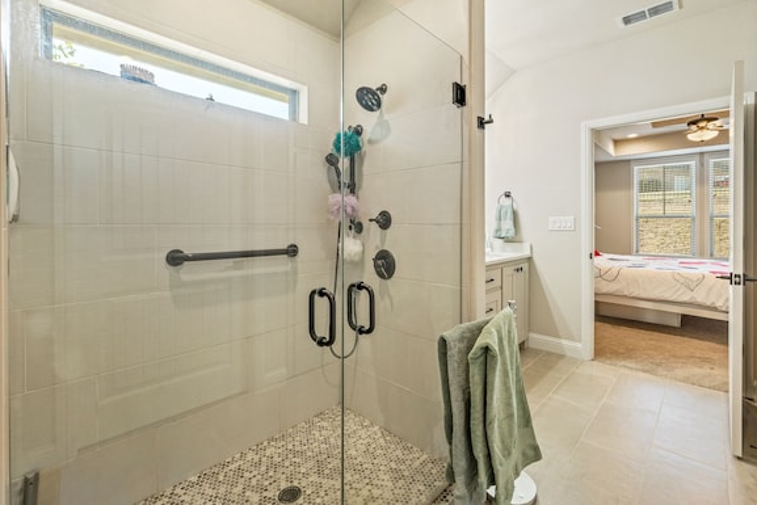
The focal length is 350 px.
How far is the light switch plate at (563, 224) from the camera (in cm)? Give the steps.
Edge pixels: (548, 223), (575, 223)
True span ≈ 23.8 cm
Span in the image = 575 - 548 = 27 px
Depth = focal length · true span / span in the image = 350 · 23.8 / 27 = 308.5 cm
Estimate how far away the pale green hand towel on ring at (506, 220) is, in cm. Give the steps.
Edge pixels: (504, 195), (504, 239)
True span ≈ 42.6 cm
Span in the image = 239 - 195 = 44 px
Depth = focal length · true span / span in the image = 350 · 42.6 / 44 = 338.9 cm
